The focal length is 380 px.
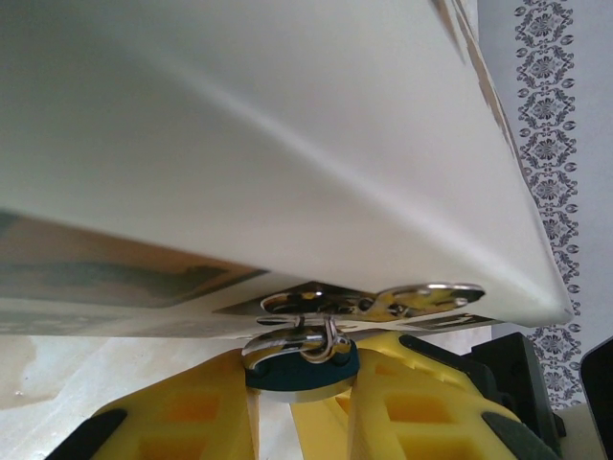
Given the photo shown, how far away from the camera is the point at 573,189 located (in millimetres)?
539

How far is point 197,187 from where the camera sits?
1.49 inches

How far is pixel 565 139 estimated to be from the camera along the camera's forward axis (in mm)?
539

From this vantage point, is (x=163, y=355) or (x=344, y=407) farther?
(x=163, y=355)

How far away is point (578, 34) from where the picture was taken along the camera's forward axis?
0.518 meters

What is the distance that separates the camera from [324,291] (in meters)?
0.068

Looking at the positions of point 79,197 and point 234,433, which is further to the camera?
point 234,433

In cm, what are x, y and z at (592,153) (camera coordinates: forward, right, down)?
(52.2, 41.0, -11.1)

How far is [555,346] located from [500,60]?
17.64 inches

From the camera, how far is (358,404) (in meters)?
0.073

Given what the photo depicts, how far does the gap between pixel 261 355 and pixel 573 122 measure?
63.0 cm

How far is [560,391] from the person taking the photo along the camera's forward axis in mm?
574

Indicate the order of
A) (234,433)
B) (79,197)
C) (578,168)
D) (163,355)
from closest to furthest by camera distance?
1. (79,197)
2. (234,433)
3. (163,355)
4. (578,168)

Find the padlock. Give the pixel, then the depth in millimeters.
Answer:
(299, 372), 79 millimeters

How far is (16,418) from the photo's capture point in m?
0.115

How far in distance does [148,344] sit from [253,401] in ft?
0.270

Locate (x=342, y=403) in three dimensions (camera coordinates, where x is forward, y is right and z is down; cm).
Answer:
(11.6, 1.3, 5.3)

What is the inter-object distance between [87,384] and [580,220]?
2.075 feet
